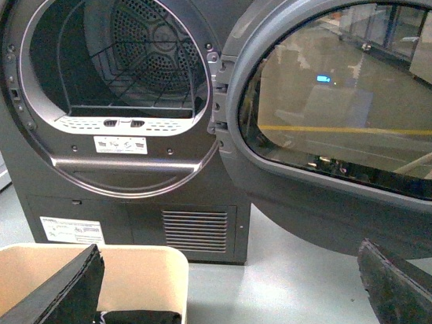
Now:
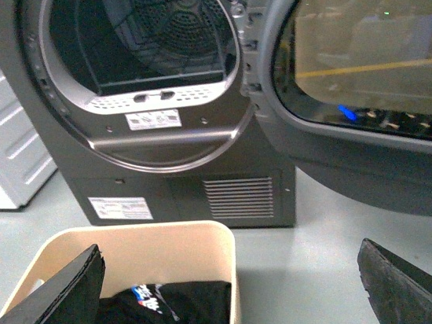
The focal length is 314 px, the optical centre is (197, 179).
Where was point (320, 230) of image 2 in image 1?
[268, 269]
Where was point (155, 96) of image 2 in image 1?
[125, 123]
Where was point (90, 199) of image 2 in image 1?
[42, 218]
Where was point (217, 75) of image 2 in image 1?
[187, 112]
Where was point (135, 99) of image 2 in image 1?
[105, 123]
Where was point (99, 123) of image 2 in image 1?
[65, 142]
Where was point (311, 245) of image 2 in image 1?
[259, 283]
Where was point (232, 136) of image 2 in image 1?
[195, 169]
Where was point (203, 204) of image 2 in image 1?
[159, 233]
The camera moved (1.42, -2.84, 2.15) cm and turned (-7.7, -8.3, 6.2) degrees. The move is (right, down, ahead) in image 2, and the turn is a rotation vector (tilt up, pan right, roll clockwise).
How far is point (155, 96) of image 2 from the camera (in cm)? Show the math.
Same point in image 1: (125, 123)
Lens distortion: small
Corrected for the turn = (125, 123) rotated by (7.7, 8.3, -6.2) degrees = (162, 86)
Parallax in y = 86 − 96 = -10 px
Pixels from centre = 86 − 179 = -93 px
Depth = (focal length × move down − pixels from centre × move ahead) / parallax = (314 × (-2.84) − (-93) × 2.15) / (-10) = (-891.76 − (-199.95)) / (-10) = -691.81 / (-10) = 69.2 cm
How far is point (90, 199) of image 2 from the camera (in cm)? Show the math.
Same point in image 1: (42, 218)
Lens distortion: small
Corrected for the turn = (42, 218) rotated by (7.7, 8.3, -6.2) degrees = (99, 188)
Parallax in y = 188 − 199 = -11 px
Pixels from centre = 188 − 179 = 9 px
Depth = (focal length × move down − pixels from centre × move ahead) / parallax = (314 × (-2.84) − 9 × 2.15) / (-11) = (-891.76 − 19.35) / (-11) = -911.11 / (-11) = 82.8 cm
